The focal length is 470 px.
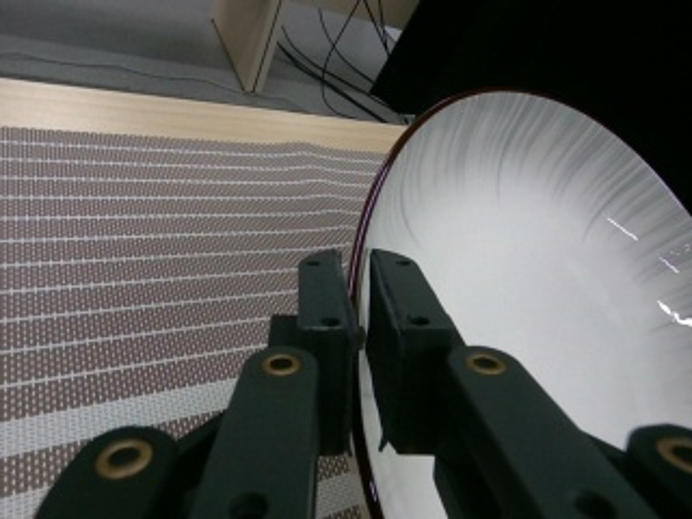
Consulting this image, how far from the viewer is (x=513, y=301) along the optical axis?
0.183 m

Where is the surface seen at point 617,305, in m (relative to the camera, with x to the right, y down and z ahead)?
(0.110, 0.019, 0.197)

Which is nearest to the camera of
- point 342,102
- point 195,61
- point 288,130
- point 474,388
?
point 474,388

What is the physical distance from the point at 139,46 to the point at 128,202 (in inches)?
59.02

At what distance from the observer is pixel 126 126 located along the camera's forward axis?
0.251m

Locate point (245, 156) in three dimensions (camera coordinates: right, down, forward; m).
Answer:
(-0.060, -0.061, 0.276)

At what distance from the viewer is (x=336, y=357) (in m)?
0.077

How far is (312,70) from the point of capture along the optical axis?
184.2cm

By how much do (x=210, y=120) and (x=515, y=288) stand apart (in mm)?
205

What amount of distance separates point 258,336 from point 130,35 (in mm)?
1621

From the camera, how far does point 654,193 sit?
0.197 meters

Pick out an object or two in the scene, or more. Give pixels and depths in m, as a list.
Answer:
- plate (552, 293): 0.191 m
- placemat (76, 282): 0.179 m

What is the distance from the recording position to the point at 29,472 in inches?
5.26

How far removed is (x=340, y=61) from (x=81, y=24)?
1.005 meters

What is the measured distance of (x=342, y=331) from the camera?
7.7 cm

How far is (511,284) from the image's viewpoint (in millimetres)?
183

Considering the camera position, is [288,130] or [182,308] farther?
[288,130]

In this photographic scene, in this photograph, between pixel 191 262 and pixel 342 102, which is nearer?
pixel 191 262
